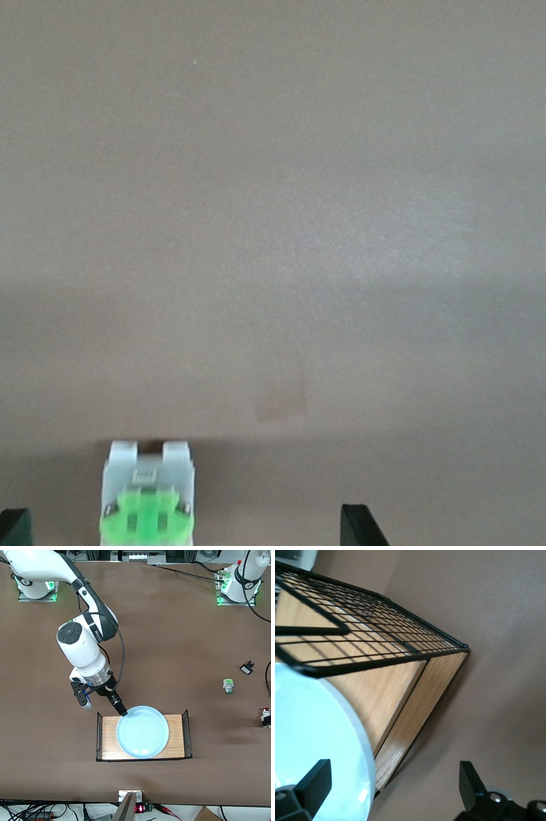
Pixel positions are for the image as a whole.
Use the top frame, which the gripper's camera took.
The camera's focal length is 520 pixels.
- Align with the white green connector at (143, 530): left or right? Tell me briefly.
- Left, no doubt.
- Robot, how far forward along the gripper's pointing direction is the white green connector at (143, 530) from your fingertips? Tell me briefly.
- Roughly 3.9 centimetres.
- up or down, gripper frame, gripper line to the white green connector at (143, 530), how far
Answer in a sentence.
- That's 2.4 centimetres down, gripper frame.
